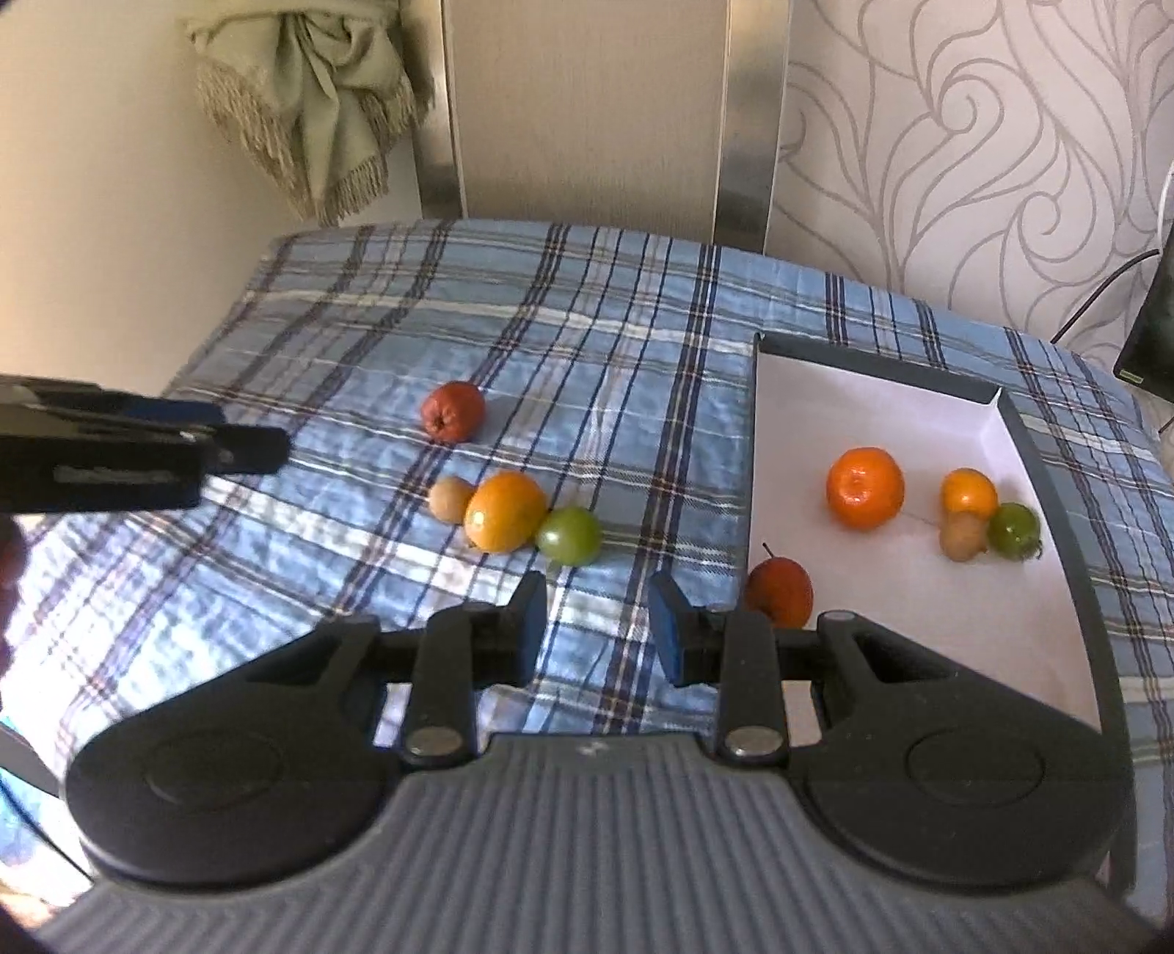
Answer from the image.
Edge to edge, how wide is the red fruit at 454,409? -> 3.5 centimeters
Teleop here, how wide is the green fruit at 569,538 so I can set the jaws? -> 2.7 centimeters
